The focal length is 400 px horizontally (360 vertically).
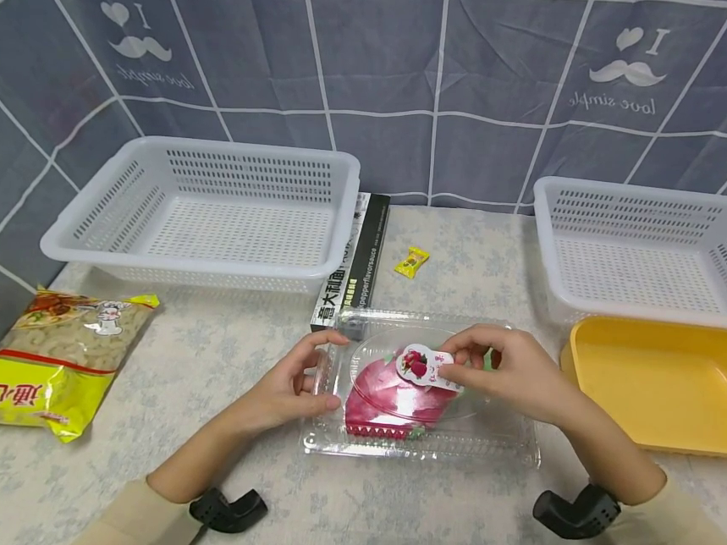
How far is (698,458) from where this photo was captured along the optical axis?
416 millimetres

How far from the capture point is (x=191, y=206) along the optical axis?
0.674 meters

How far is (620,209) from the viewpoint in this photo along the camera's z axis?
595 mm

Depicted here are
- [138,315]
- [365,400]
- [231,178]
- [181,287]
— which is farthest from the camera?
[231,178]

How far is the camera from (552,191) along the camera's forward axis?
59.2cm

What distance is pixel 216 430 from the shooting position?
0.378 metres

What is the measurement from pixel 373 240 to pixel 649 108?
0.415 metres

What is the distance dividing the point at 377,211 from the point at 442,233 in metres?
0.114

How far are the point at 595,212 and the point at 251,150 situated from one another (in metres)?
0.549

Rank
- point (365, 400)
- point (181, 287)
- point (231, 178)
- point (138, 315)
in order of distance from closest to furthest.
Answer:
point (365, 400)
point (138, 315)
point (181, 287)
point (231, 178)

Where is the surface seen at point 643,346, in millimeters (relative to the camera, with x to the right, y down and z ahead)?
(360, 106, 483)

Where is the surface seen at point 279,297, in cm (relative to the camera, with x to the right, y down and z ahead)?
(-11.5, 3.9, 56.9)

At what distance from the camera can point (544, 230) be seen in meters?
0.511

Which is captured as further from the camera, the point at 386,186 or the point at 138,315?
the point at 386,186

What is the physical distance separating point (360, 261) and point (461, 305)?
15.9 cm

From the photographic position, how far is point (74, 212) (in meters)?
0.528

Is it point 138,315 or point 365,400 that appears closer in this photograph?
point 365,400

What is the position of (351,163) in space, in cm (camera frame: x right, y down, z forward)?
(-1.6, -18.1, 59.9)

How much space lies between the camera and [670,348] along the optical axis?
47.8 centimetres

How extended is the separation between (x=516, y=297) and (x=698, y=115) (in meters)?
0.358

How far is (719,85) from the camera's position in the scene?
457 mm

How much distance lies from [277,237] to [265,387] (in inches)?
11.97
